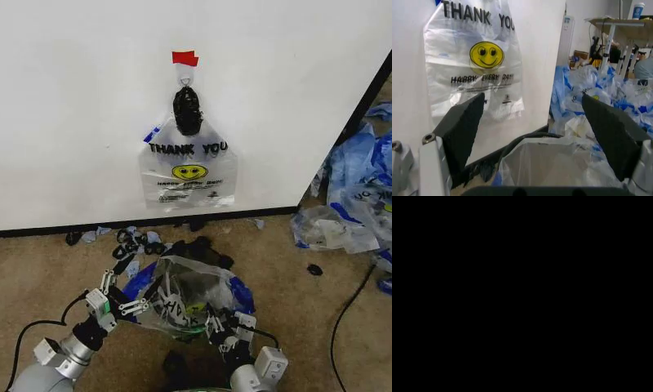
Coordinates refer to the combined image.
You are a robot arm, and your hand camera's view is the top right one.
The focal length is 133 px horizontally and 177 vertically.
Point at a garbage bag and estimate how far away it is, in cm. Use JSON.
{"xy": [473, 61], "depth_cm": 38.9}
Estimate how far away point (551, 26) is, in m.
0.69
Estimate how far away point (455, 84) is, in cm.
37.2
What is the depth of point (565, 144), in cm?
23.9
